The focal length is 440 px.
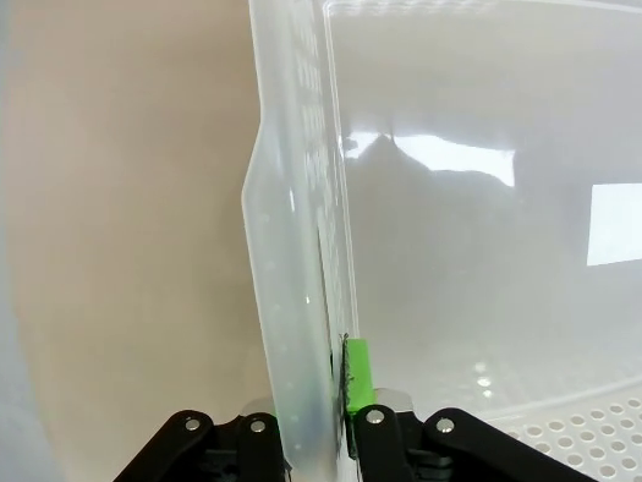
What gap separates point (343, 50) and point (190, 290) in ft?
0.444

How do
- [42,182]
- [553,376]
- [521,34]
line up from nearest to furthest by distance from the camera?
[521,34]
[553,376]
[42,182]

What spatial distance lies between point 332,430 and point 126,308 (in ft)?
0.529

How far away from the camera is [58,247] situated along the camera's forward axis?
0.718 ft

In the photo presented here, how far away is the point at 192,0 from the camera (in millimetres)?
174

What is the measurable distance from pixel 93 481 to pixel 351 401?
0.290 metres

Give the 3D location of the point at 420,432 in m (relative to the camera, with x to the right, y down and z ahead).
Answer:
(0.024, 0.047, 0.100)

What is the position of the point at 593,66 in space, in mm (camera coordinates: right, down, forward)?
(108, -68, 142)

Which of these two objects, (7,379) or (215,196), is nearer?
(215,196)

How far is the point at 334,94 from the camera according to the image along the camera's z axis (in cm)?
15.4

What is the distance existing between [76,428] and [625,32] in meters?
0.391

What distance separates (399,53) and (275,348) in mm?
113

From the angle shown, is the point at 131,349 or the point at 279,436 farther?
the point at 131,349

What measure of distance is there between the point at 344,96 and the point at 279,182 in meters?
0.080

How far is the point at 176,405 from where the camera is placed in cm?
23.9

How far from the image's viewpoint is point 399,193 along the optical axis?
16.3cm

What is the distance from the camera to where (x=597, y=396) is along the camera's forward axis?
0.181 m

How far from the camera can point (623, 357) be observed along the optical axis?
177 mm

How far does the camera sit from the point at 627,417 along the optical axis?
0.537 ft

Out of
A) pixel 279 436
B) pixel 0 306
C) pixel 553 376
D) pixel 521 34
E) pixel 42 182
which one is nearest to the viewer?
pixel 279 436

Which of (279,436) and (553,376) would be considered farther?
(553,376)

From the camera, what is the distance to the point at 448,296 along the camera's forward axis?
17.3 centimetres

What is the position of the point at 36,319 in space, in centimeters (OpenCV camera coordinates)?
(-18.1, 5.1, 23.9)
